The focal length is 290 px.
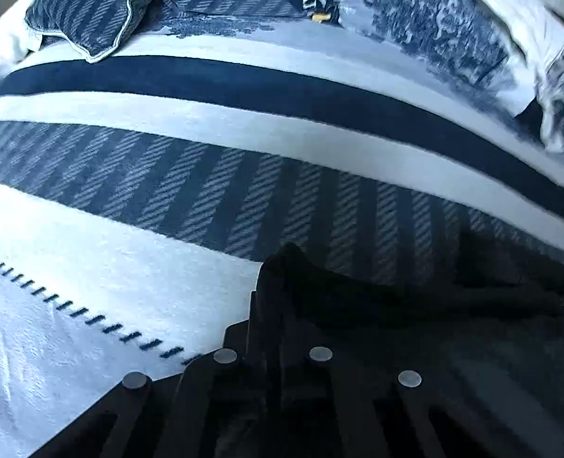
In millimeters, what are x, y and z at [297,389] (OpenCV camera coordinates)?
(5, 46, 73)

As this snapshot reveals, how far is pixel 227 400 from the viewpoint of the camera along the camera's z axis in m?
0.069

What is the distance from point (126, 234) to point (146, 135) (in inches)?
4.25

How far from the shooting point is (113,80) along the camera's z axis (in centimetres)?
28.7

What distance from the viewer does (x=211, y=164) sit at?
22.8 cm

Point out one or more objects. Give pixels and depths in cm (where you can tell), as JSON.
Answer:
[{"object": "crumpled printed duvet", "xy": [430, 14], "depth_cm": 37.8}, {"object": "large black garment", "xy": [477, 324]}]

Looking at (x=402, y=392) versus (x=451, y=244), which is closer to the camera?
(x=402, y=392)

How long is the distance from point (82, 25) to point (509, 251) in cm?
64.9

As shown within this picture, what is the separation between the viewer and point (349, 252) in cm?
20.2

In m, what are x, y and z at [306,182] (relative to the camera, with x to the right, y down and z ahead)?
(0.020, -0.038, 0.231)

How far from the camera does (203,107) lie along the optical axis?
268 millimetres

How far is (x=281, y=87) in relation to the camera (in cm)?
30.4

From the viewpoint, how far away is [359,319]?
6.77 inches

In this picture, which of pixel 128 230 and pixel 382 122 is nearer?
pixel 128 230

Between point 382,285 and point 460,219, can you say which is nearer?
point 382,285

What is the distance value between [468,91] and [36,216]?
66.3cm

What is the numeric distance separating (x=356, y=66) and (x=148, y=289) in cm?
39.8

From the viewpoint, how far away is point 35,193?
18.6 centimetres
